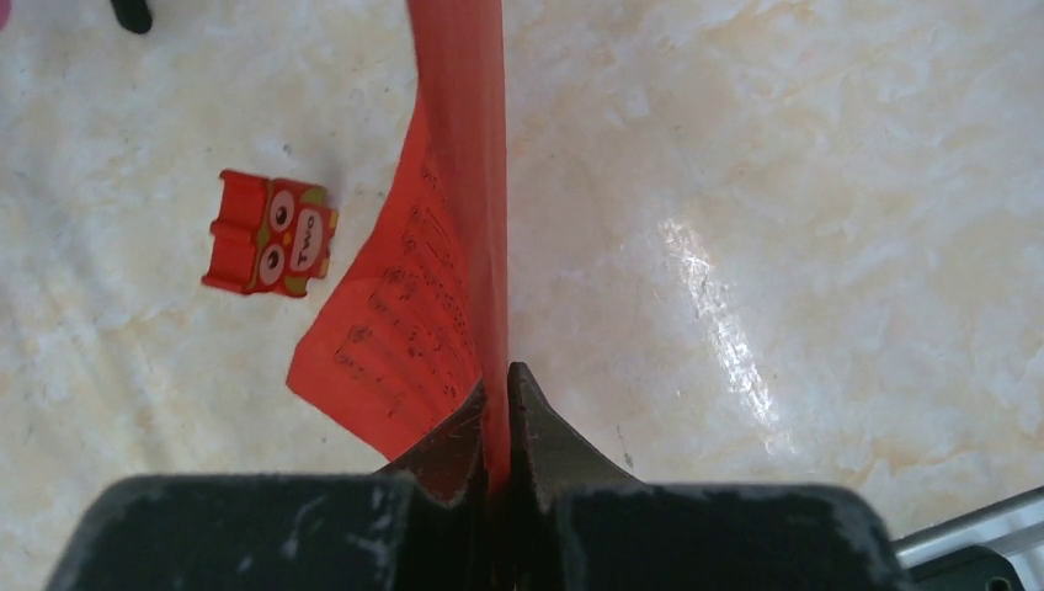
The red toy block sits 0.218 m from the camera.
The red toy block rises 0.068 m from the floor.
